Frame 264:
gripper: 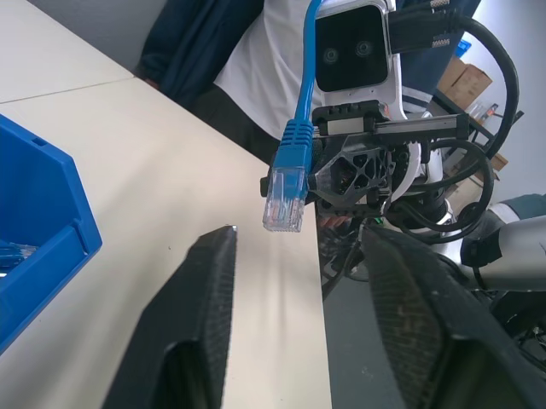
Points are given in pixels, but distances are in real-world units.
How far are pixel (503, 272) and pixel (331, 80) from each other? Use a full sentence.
The distance separating pixel (503, 272) and pixel (331, 80) is roughly 26.7cm.

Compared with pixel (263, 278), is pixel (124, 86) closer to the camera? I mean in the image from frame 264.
No.

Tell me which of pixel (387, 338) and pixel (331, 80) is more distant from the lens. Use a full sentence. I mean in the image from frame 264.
As for pixel (387, 338) and pixel (331, 80), the farther away is pixel (331, 80).

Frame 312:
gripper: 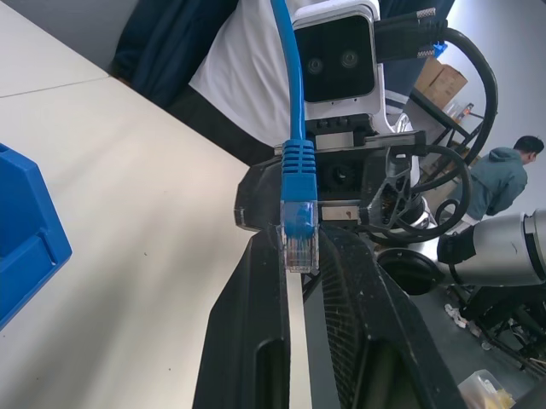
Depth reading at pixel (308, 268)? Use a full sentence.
Pixel (308, 268) lies at roughly 9.7cm from the camera.

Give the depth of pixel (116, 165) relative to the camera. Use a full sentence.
From the look of it, pixel (116, 165) is 38.7cm from the camera.

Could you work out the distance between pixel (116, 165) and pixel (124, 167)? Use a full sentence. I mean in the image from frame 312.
Measured point to point, pixel (116, 165) and pixel (124, 167) are 1.0cm apart.

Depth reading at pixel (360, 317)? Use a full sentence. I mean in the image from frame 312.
Pixel (360, 317) sits 6.2cm from the camera.

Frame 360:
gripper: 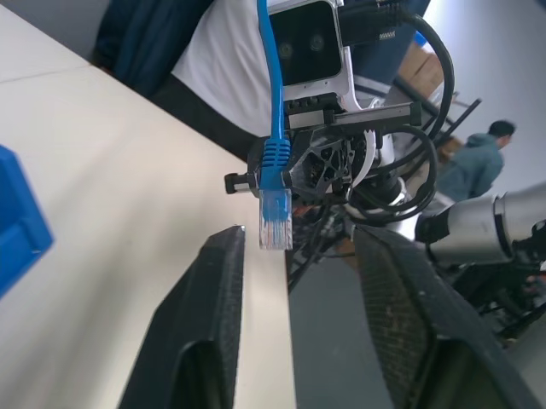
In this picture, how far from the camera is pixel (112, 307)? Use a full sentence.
From the viewpoint of this photo, pixel (112, 307) is 25.0cm away.

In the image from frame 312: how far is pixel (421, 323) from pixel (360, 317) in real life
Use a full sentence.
The distance separating pixel (360, 317) and pixel (421, 323) is roughly 1.2cm.

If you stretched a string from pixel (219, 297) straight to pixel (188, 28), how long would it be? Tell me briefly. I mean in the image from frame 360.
Straight-line distance, pixel (219, 297) to pixel (188, 28): 93.5cm.

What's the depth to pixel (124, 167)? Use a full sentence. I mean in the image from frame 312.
Measured from the camera, pixel (124, 167) is 39.6cm away.

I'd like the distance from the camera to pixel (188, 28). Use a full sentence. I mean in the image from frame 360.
From the look of it, pixel (188, 28) is 84.7cm from the camera.

